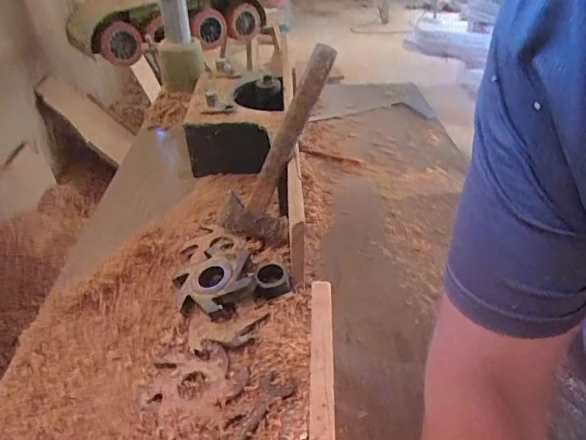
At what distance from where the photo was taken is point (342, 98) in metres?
1.090

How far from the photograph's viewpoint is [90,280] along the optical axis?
2.007 ft

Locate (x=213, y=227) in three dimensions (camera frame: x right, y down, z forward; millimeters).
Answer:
(-122, 11, 701)

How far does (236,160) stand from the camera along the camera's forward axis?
90.6cm

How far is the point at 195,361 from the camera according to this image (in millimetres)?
528

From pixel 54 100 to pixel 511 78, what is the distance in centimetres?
162.8

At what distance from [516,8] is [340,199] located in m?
0.563

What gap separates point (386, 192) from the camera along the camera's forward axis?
82.0 centimetres

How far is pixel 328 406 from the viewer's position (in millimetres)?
357

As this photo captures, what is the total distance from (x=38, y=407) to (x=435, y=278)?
50.9 centimetres

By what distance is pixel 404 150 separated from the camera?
0.929m

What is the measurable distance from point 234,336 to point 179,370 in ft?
0.237

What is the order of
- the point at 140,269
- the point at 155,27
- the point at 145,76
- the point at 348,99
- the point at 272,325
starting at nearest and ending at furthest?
the point at 272,325 < the point at 140,269 < the point at 348,99 < the point at 155,27 < the point at 145,76

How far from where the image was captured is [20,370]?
51.4 centimetres

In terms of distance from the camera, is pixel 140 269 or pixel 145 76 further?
pixel 145 76

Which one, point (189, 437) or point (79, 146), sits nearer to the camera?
point (189, 437)

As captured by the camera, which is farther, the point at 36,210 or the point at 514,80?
the point at 36,210

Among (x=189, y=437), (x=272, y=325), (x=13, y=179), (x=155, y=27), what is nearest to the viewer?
(x=189, y=437)

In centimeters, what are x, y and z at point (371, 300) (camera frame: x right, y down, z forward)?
(10.5, 10.7, 61.2)

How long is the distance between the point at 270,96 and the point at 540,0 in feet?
2.216

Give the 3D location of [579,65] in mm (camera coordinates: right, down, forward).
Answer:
(136, -73, 217)

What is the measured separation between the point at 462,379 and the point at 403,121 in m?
0.782

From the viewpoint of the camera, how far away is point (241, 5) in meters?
1.210
